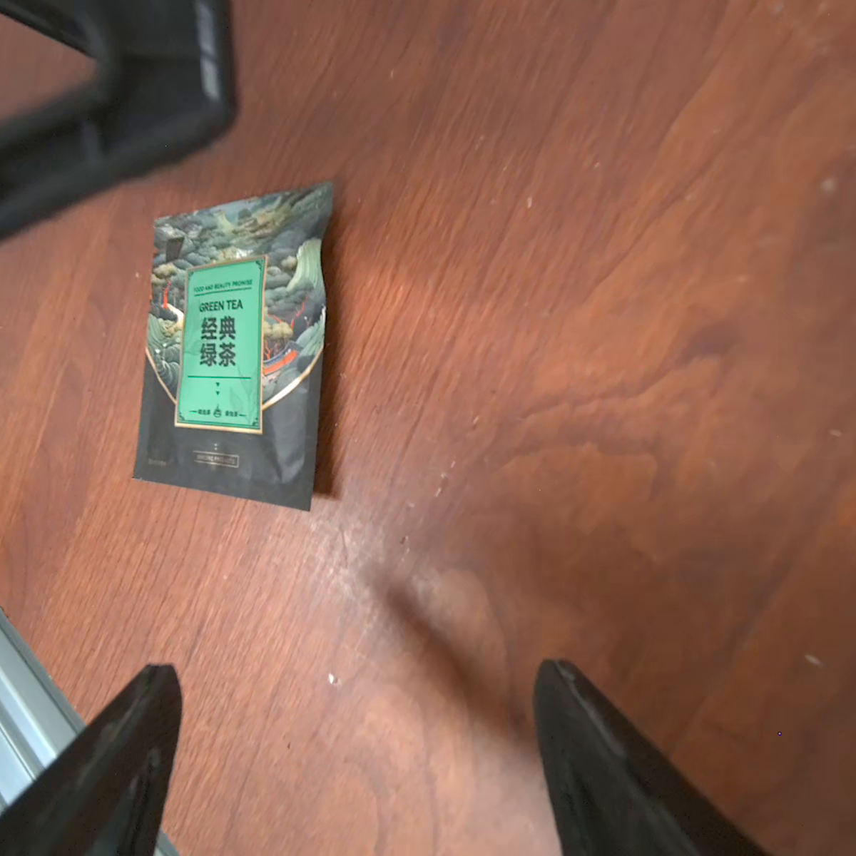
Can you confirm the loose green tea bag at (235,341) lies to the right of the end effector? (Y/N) N
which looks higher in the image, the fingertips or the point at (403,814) the fingertips
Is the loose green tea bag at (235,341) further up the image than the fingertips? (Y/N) Y
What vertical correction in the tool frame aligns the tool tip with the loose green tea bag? up 4 centimeters
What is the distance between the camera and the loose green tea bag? ~15 centimeters
